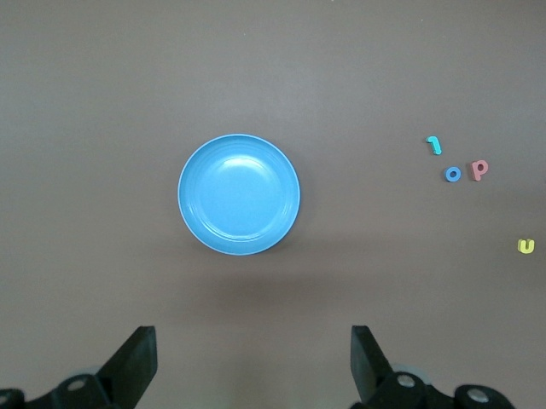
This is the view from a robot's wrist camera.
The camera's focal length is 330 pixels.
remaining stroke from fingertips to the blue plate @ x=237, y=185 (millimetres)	394
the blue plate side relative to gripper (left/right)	left
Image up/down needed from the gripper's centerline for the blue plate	up
